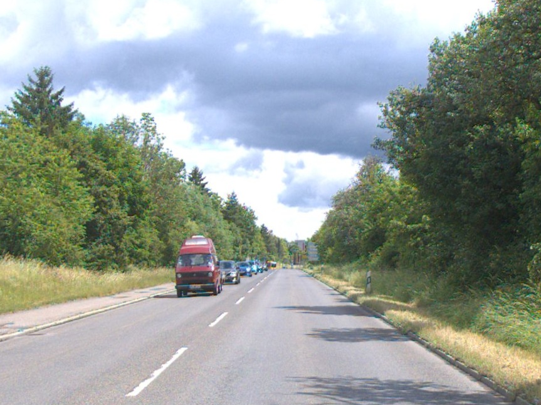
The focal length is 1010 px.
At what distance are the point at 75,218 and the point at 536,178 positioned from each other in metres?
36.3

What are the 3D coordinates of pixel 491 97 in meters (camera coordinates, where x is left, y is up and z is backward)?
(-4.79, 2.17, -21.90)

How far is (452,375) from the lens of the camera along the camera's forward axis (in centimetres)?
1350

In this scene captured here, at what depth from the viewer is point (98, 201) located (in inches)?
2508

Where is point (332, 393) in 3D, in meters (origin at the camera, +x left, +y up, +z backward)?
(-0.71, -2.09, -11.52)

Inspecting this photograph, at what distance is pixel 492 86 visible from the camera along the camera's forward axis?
21.0 metres

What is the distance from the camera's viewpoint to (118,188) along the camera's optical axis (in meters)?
66.0

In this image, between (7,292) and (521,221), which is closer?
(521,221)

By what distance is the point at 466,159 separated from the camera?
1219 inches

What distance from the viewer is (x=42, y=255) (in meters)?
55.3

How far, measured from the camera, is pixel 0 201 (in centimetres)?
5206

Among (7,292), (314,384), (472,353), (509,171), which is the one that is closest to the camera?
(314,384)

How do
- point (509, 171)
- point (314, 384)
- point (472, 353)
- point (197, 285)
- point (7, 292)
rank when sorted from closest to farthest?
point (314, 384)
point (472, 353)
point (509, 171)
point (7, 292)
point (197, 285)

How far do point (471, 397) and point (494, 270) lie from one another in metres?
21.4

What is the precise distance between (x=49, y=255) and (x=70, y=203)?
319cm

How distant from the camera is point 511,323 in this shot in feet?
62.1

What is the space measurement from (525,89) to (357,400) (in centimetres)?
1212

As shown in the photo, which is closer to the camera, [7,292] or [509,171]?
[509,171]

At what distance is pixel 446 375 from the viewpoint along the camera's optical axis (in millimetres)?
13552

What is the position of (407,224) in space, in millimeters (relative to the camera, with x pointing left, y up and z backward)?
(-6124, -929, -45020)

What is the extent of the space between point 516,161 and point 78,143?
4155cm

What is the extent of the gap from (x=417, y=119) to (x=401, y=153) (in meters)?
2.07
